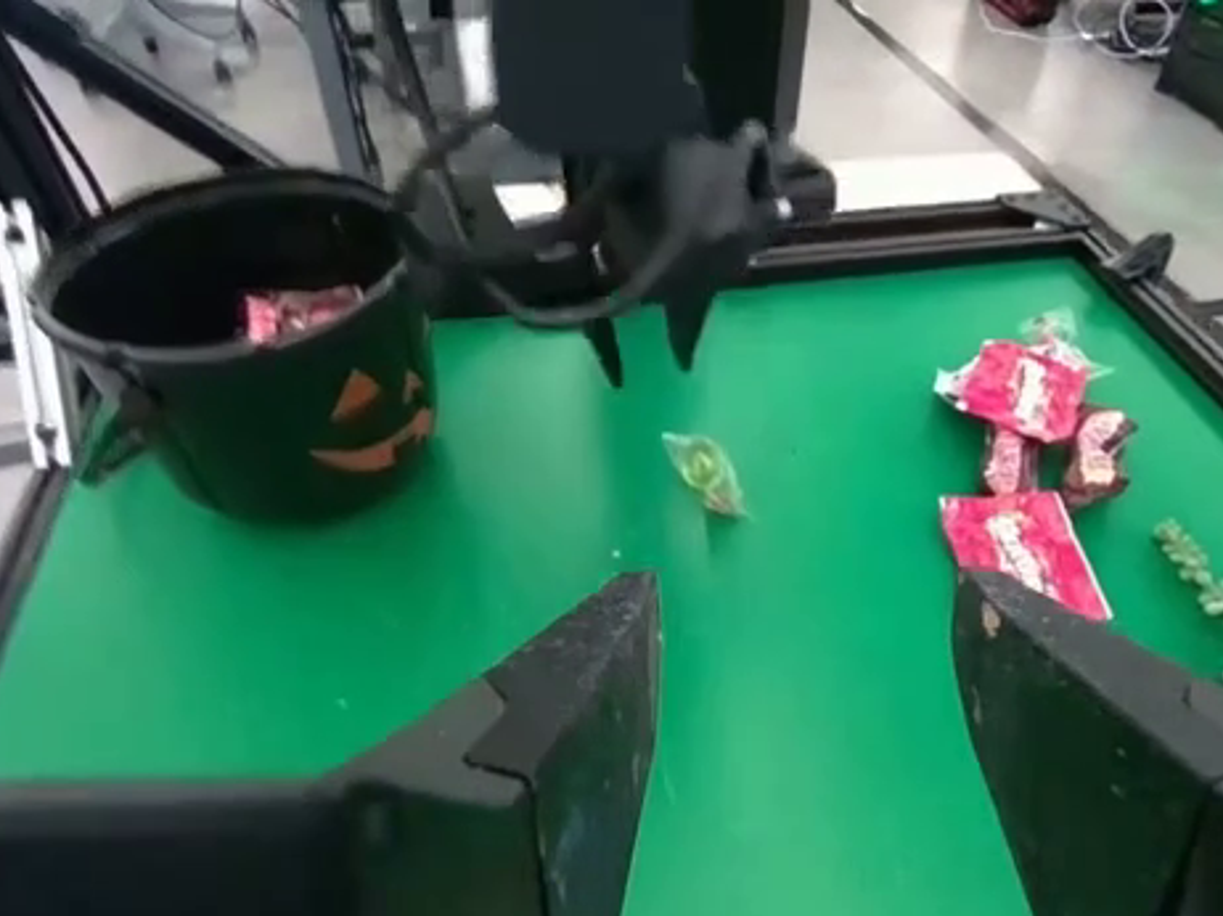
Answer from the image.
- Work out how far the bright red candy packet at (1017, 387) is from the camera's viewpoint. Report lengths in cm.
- 52.9 centimeters, roughly.
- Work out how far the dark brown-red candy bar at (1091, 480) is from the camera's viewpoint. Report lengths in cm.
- 49.1 centimeters, roughly.
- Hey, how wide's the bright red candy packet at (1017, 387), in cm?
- Approximately 7.4 centimeters.
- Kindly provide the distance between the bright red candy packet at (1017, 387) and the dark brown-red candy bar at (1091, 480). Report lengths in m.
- Best guess: 0.074 meters.
